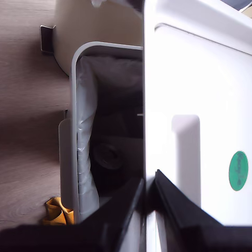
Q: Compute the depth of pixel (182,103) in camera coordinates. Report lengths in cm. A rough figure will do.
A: About 17 centimetres
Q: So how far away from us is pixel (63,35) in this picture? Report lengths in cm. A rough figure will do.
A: About 70 centimetres
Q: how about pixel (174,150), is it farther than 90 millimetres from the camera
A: Yes
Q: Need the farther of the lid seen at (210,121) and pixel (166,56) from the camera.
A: The lid seen at (210,121)
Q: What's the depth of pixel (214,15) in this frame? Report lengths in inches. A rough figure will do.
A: About 6 inches
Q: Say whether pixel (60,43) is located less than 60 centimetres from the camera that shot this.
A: No
